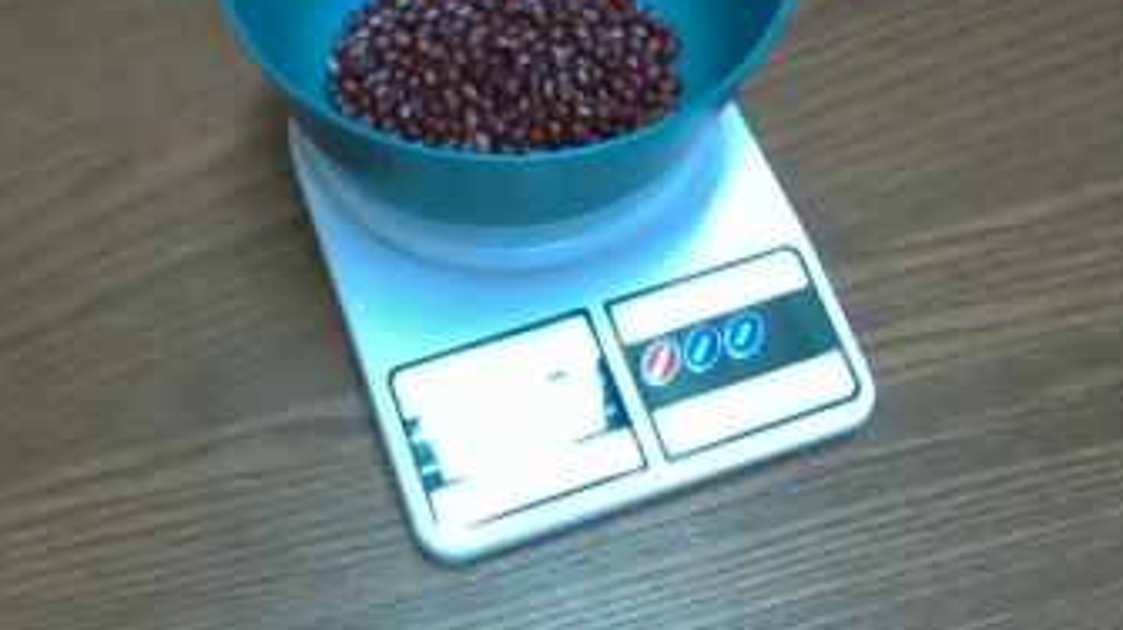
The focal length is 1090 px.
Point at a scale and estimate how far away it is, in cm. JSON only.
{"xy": [605, 353], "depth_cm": 34.5}
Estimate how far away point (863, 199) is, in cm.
39.0
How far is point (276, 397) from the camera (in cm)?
36.2
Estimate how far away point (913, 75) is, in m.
0.413
